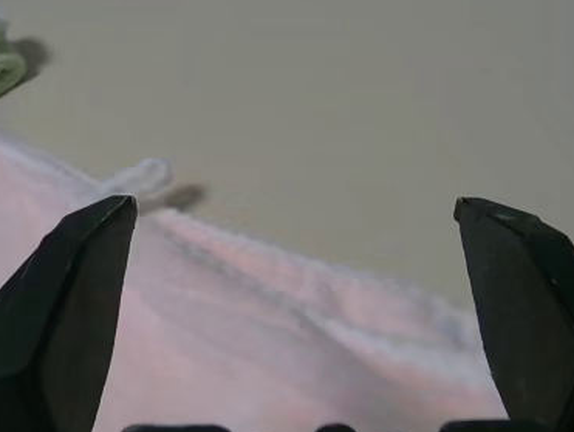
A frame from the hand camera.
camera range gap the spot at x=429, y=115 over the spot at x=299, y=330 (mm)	69
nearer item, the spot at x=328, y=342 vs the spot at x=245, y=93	spot at x=328, y=342
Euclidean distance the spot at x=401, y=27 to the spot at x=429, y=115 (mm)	91
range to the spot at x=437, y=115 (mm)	299
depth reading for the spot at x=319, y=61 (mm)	365
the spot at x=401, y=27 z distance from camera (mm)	366
